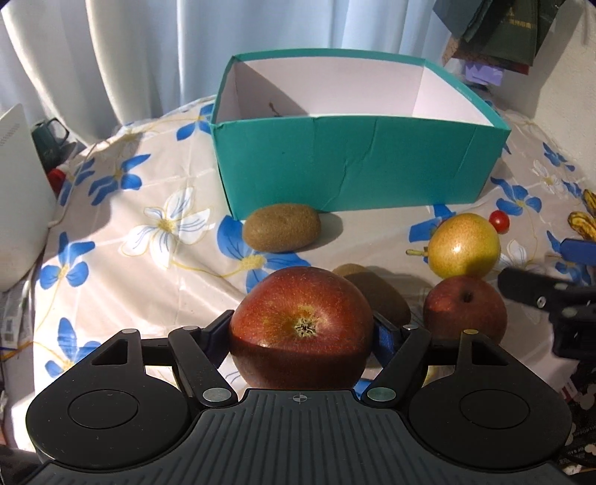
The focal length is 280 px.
- farther target (the teal box seen at 354,164, the dark red apple seen at 301,326): The teal box
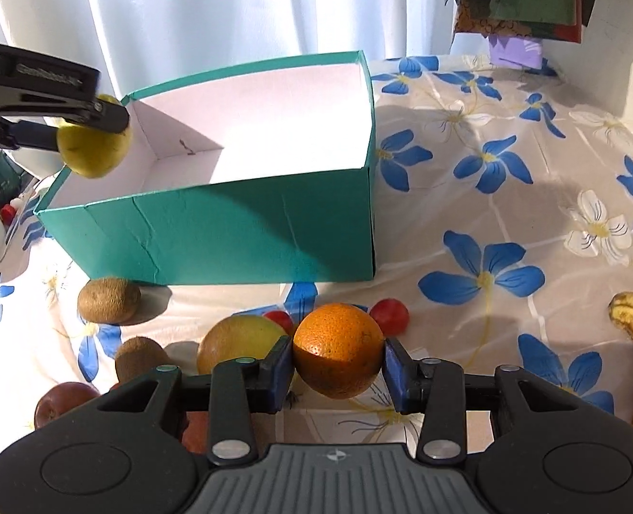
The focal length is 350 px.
- farther target (point 378,213, the red apple seen at 63,403): Point 378,213
